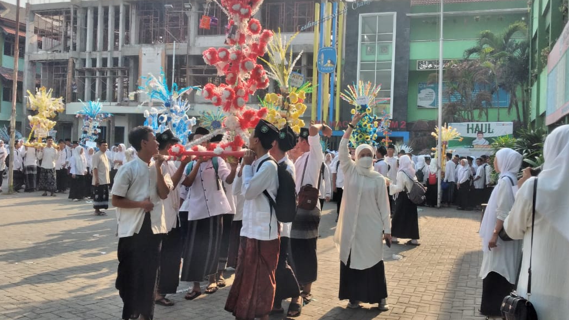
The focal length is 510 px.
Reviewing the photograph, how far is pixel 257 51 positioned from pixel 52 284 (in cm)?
389

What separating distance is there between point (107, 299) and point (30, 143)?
47.5 ft

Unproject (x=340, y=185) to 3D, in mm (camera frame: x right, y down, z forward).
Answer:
(1435, 653, 13147)

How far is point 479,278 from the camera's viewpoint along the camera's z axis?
24.0 feet

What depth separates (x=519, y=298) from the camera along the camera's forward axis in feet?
10.4

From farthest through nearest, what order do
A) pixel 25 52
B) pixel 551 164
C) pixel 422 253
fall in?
pixel 25 52, pixel 422 253, pixel 551 164

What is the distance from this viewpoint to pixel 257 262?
4.79 m

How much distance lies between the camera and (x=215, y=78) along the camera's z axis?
3489cm

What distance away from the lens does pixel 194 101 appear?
119ft

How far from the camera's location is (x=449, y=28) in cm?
3313

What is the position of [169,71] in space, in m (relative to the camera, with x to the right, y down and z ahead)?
(-8.38, -6.43, 37.65)

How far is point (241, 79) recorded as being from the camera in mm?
6005

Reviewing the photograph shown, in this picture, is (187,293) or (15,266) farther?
(15,266)

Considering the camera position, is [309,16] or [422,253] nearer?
[422,253]

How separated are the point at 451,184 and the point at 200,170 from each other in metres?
13.8

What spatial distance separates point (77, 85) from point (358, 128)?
1245 inches

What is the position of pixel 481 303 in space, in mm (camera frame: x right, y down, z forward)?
(2132, 1556, 5476)

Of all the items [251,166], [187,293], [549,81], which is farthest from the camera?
[549,81]

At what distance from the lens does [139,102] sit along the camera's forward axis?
124ft

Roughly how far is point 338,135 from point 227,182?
25.0 meters

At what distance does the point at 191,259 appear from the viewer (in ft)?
20.2

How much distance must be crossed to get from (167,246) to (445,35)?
31.3 metres

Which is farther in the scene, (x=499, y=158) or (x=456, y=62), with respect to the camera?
(x=456, y=62)
